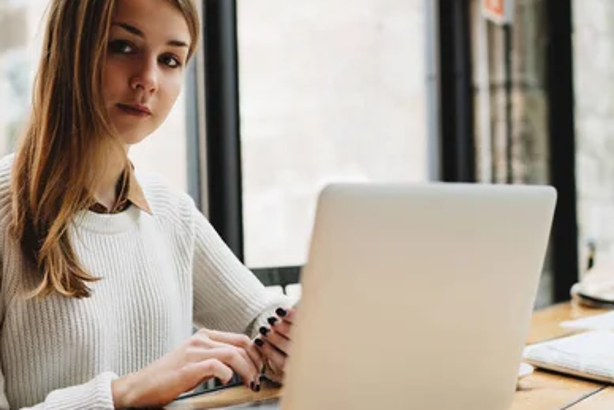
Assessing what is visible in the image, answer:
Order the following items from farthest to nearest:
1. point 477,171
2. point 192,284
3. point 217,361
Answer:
1. point 477,171
2. point 192,284
3. point 217,361

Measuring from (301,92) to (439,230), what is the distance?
1939mm

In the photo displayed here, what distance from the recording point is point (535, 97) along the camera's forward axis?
3.47m

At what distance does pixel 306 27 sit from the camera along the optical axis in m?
2.72

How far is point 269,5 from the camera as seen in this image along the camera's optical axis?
8.26 ft

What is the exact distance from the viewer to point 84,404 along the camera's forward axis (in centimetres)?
106

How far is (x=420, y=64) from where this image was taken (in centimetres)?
341

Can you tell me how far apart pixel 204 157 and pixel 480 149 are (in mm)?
1506

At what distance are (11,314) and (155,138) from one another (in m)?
1.02

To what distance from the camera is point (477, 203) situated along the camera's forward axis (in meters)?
0.85

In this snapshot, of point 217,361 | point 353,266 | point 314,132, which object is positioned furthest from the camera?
point 314,132

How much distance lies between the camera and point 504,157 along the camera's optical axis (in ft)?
11.2

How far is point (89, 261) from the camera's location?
129 centimetres

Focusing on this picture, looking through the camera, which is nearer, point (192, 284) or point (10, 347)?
point (10, 347)

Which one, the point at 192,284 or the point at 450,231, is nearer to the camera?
the point at 450,231

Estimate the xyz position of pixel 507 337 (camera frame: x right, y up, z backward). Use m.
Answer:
(0.20, -0.14, -0.95)

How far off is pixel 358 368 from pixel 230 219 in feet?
4.87

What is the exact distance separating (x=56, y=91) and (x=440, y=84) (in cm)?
235

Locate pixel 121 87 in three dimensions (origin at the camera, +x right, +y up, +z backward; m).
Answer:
(-0.26, 0.17, -1.30)

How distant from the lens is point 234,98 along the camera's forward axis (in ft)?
7.36

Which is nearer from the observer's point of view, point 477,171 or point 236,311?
point 236,311

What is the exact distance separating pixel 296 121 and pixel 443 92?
3.20 feet

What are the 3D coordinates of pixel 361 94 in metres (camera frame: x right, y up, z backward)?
(0.18, 0.37, -3.07)
